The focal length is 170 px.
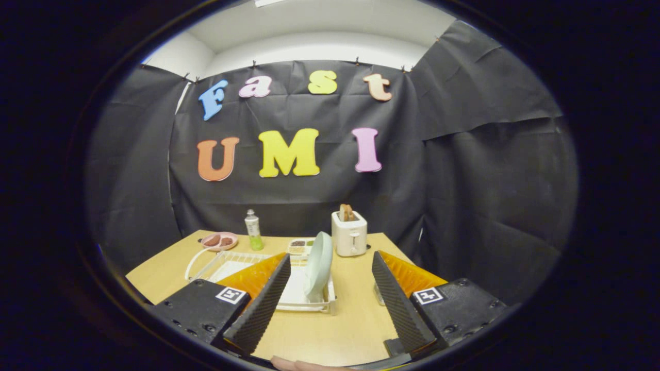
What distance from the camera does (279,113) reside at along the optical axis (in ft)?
2.85

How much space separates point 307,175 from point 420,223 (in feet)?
2.73

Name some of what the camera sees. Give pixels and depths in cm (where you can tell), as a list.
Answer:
- person (296,365)
- clear plastic bottle (253,230)
- small clear rectangular box (301,246)
- light wooden counter (330,330)
- white two-slot toaster (349,234): 62.3 cm
- pale green round plate (318,265)

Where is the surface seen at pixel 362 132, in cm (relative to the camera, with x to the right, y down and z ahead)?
(16.9, -40.6, 95.8)

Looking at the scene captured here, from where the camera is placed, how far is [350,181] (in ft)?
3.17

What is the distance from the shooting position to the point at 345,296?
38.3 cm

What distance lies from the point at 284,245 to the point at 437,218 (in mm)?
876

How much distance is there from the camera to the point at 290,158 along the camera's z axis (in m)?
0.91

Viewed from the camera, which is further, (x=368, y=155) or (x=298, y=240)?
(x=368, y=155)

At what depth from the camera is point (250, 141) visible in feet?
2.79

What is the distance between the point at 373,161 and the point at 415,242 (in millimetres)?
722

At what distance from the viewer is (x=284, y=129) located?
2.905 ft

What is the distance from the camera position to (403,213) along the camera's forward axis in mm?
1013

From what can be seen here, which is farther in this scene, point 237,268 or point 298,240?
point 298,240

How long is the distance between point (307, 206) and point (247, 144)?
0.56 metres

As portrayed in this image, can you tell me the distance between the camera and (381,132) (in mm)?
959

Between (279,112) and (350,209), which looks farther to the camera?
(279,112)

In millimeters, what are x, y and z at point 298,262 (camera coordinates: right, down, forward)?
(-133, 306, 549)
